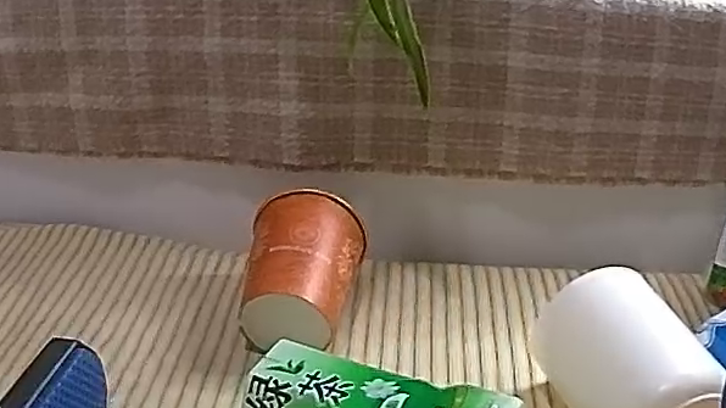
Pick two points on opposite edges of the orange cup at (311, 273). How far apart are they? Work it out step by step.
Actual size ≈ 6.1 cm
Edges: (248, 262), (353, 281)
Size in pixels = sqrt((353 - 248)^2 + (281 - 262)^2) = 107 px
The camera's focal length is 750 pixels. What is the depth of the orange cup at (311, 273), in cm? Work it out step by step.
Depth = focal length * actual size / size in pixels = 750 * 6.1 / 107 = 42.8 cm
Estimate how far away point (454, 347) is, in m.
0.428
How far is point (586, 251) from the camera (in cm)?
53.4
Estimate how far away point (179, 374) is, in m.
0.381
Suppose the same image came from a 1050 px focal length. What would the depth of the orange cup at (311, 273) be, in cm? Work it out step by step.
Depth = focal length * actual size / size in pixels = 1050 * 6.1 / 107 = 59.9 cm
